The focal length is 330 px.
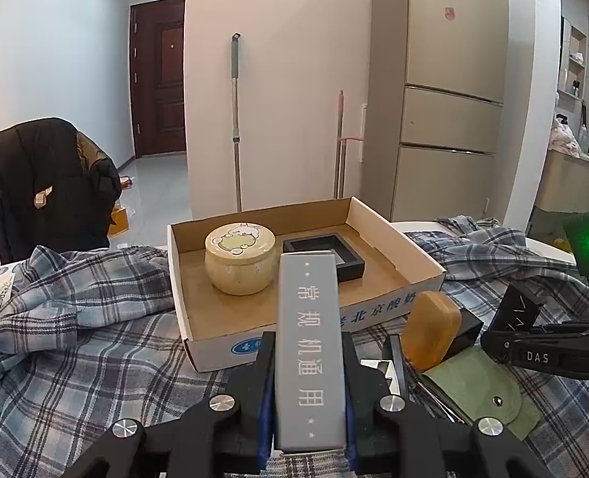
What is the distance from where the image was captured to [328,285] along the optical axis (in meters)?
0.11

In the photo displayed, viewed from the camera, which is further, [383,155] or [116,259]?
[383,155]

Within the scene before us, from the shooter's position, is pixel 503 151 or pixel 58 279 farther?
pixel 503 151

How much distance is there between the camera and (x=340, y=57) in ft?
4.83

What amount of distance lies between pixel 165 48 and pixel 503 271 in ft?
14.40

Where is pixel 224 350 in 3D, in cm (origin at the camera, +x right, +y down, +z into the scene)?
(-5.1, 8.0, 22.0)

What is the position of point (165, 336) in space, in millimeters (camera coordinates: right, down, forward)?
(-116, 85, 264)

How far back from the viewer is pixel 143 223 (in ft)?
7.14

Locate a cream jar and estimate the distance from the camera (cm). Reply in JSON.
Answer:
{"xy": [239, 260], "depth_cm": 28.8}

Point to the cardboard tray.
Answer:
(418, 245)

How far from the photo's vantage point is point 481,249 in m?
0.36

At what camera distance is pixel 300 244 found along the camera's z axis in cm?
36.7

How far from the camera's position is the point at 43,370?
20.4 centimetres

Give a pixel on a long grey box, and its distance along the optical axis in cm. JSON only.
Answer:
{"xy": [308, 355], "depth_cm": 8.8}

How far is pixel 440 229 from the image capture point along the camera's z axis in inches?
18.85

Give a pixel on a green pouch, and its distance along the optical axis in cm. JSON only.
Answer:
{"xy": [481, 392], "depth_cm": 19.5}

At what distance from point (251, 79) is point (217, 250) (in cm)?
143.7

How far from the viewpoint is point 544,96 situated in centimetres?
122.4

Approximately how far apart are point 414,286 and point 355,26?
162.3 centimetres

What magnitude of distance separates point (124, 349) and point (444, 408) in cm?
25.9

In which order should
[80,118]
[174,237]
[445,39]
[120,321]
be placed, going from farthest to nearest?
[80,118] > [445,39] > [174,237] > [120,321]

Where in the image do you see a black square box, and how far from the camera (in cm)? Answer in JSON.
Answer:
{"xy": [351, 268], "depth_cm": 33.2}
